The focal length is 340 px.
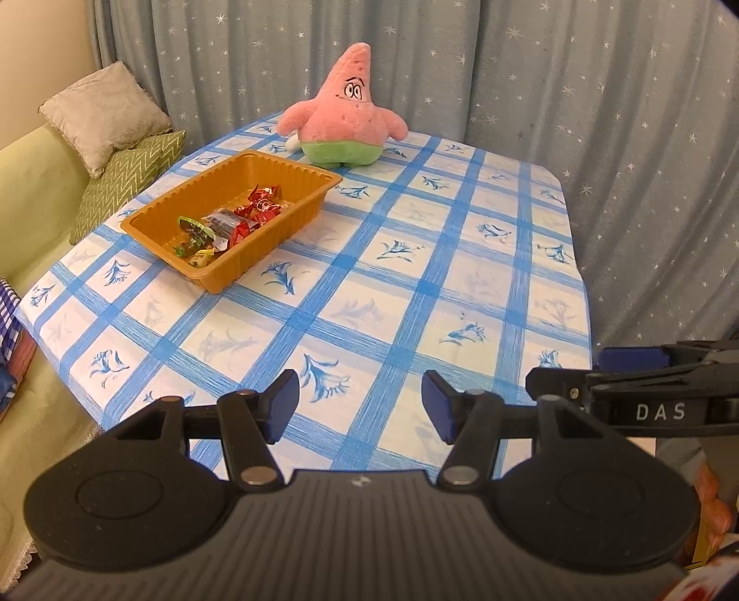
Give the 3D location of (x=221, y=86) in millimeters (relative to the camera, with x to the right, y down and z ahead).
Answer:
(-471, -698, 944)

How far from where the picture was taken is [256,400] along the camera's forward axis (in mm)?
97

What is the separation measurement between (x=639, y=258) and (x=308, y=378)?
102.7 centimetres

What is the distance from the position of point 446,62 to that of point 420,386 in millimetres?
728

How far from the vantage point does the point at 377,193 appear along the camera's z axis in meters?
0.575

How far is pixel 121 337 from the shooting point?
343mm

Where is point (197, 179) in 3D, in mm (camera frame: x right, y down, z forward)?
(-259, -180, 485)

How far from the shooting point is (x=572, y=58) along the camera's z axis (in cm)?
55.5

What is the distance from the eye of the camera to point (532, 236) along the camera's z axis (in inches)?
20.28

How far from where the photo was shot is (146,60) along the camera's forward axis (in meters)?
0.945

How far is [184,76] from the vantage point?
3.216ft

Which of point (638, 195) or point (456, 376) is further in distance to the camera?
point (638, 195)

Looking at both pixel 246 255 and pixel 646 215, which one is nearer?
pixel 246 255

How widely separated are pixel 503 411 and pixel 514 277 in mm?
405

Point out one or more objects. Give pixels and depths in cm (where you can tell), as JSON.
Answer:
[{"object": "snacks", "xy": [231, 222]}, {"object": "table", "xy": [461, 286], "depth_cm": 43.0}, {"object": "pink star plush toy", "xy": [347, 115], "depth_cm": 54.4}, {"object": "orange tray", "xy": [295, 222]}]

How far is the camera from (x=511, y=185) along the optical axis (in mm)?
644

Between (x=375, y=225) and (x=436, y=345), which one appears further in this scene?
(x=375, y=225)

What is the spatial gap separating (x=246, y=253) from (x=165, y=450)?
366 millimetres
